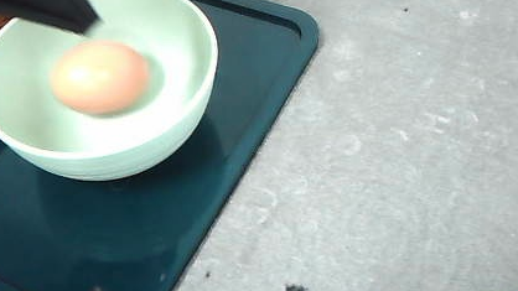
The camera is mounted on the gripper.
(1) If the image were mistakenly rotated 180 degrees, which side of centre would the egg located at column 100, row 76 land on, right or left?
Solution: right
(2) Measuring x from the photo's centre, increasing to the left, is the dark tray located at column 24, row 235's horizontal error negative or positive?
Solution: positive
(3) Which way should the camera pan to push the egg located at column 100, row 76 further from the centre of the view, left or right?
Solution: right
